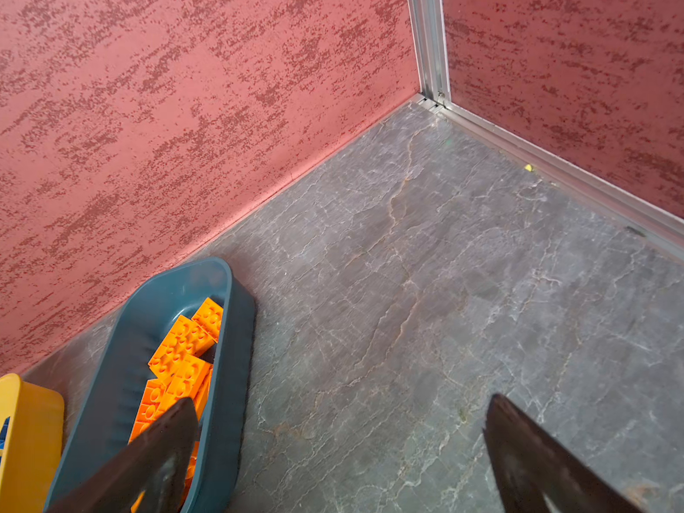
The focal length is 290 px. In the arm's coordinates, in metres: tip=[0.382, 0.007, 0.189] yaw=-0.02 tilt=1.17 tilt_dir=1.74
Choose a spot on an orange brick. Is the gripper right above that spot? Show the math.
Orange brick: at (209, 314)
Spot straight below the gripper: (431, 457)
Offset right in the picture ≈ -0.237 m
Offset up in the picture ≈ 0.148 m
Picture right, in the arm's axes = (cos(yaw), sin(yaw)) = (cos(-0.02), sin(-0.02)) = (1.000, -0.020)
Picture up, in the arm's axes = (-sin(yaw), cos(yaw)) = (0.020, 1.000)
Move = offset right × picture right + offset up × picture up = -0.237 × (1.000, -0.020) + 0.148 × (0.020, 1.000) = (-0.234, 0.153) m
Goal = tip + move = (0.382, 0.007) + (-0.234, 0.153) = (0.148, 0.160) m
Distance to move = √((-0.234)² + 0.153²) = 0.280 m
Lined up (within 0.02 m)? 0.280 ≥ 0.02, so no
